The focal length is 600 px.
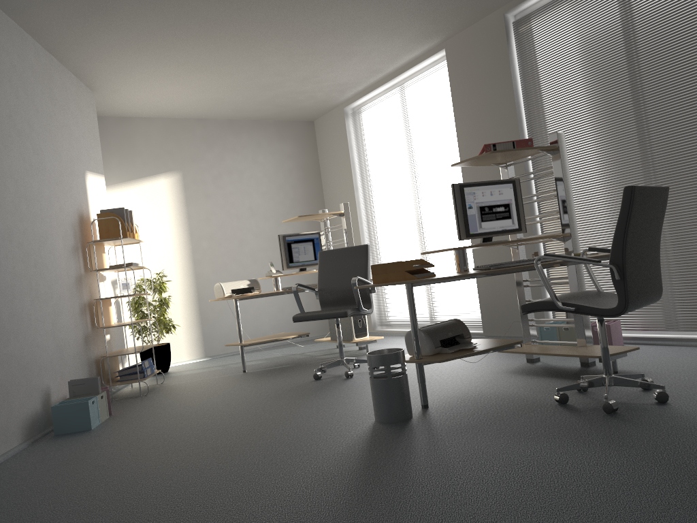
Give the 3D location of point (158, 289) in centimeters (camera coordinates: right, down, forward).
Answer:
(-207, 30, 660)

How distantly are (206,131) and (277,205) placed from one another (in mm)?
1309

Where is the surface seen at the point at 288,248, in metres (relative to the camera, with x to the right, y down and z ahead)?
(-0.63, -0.14, 6.30)

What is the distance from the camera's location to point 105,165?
22.8ft

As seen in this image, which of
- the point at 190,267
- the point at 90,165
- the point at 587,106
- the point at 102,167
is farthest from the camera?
the point at 190,267

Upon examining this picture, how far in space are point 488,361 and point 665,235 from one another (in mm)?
1581

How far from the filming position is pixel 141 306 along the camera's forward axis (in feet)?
21.3

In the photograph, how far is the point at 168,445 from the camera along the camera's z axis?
3.36m

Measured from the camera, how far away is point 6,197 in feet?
13.1

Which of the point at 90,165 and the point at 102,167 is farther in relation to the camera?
the point at 102,167

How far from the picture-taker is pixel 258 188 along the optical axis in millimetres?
7925

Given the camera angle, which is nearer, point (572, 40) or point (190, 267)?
point (572, 40)

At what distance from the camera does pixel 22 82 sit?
14.8 ft

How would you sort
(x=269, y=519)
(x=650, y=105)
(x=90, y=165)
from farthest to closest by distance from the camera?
(x=90, y=165) > (x=650, y=105) > (x=269, y=519)

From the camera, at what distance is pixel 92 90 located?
20.1 ft

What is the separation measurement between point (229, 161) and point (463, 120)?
3.22 metres

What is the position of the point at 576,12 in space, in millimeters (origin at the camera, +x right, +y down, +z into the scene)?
(1826, -1989, 4827)

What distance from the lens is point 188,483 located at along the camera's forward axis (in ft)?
8.65

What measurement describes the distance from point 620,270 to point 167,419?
9.70 ft

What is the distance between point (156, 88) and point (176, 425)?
3.86 m

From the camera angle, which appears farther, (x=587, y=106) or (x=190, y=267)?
(x=190, y=267)

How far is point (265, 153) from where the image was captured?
26.3 ft

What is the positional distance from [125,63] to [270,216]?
9.56 feet
